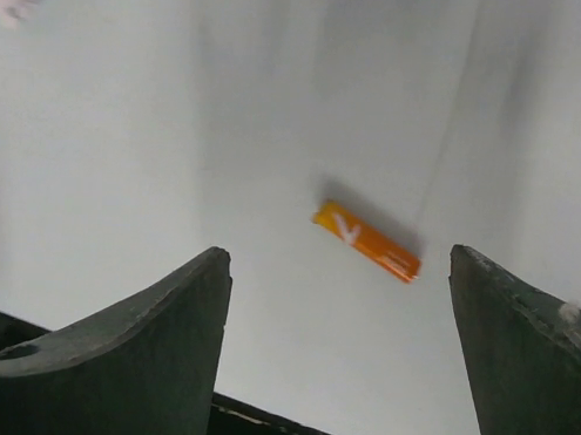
How far back is the point at (235, 414) relative to the battery located at (367, 240), as seen by the camera in millimetres? A rough figure will do.
Answer:
66 mm
Estimate depth: the point at (488, 49). Answer in millimetres. A rough figure will do.
Answer:
156 mm
How far is the battery located at (367, 240) away from the point at (488, 49) in millimetres? A rough figure will do.
Answer:
79 mm
Tell me the distance between the camera and the point at (481, 348). Answer in millimetres. A rough figure will do.
Answer:
112 mm
Can you tell how far the point at (78, 202) is from the camera in millimetres? A rough figure will do.
Answer:
237 mm
